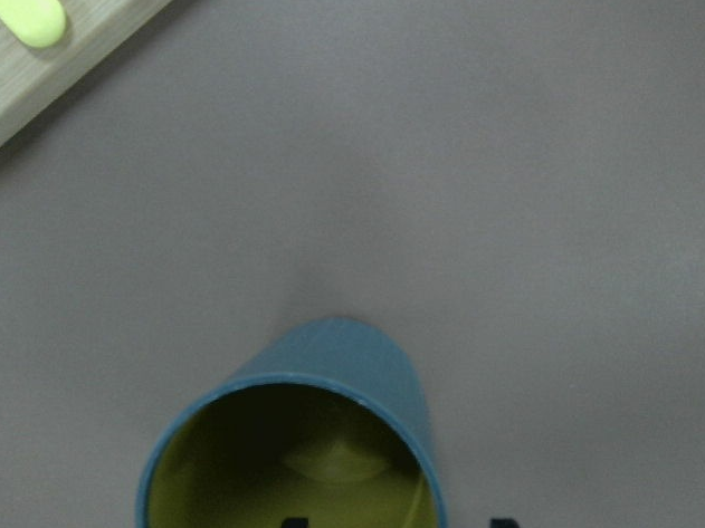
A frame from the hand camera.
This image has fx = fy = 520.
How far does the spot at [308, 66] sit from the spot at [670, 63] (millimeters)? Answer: 147 millimeters
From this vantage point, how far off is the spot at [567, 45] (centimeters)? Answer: 20.9 centimeters
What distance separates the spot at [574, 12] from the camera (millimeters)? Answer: 207 millimeters
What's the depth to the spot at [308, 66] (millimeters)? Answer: 219 millimeters
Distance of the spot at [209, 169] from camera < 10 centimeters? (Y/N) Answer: N
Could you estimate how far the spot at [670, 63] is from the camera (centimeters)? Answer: 20.6 centimeters
